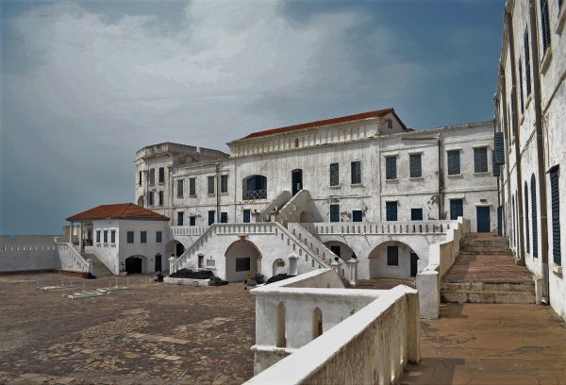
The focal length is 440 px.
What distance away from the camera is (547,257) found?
10.1 metres

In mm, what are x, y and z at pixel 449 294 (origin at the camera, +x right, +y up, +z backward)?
(4261, -2620, -11250)

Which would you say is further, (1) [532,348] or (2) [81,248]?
(2) [81,248]

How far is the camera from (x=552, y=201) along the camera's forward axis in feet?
31.0

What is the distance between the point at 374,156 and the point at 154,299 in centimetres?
1863

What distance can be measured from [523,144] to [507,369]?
394 inches

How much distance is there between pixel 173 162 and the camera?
4706 cm

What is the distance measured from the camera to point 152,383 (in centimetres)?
1102

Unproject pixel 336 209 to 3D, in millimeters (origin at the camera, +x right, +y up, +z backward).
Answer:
(4274, -1400, -35250)

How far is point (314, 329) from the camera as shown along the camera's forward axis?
7.48 meters

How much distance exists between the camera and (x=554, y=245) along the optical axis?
372 inches

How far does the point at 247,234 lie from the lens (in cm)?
3247

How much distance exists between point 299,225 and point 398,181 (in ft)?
26.0

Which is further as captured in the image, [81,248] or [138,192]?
[138,192]

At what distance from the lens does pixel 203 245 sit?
3431 cm

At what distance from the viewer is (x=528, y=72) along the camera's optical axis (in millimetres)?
12227

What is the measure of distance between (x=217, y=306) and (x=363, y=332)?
1917 cm

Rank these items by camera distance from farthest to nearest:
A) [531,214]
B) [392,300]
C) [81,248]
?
[81,248], [531,214], [392,300]

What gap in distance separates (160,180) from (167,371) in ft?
125

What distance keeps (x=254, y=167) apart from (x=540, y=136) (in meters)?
31.0

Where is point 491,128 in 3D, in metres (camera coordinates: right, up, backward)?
(13.52, 4.14, -28.58)

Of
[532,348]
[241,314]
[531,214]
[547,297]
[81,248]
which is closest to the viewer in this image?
[532,348]
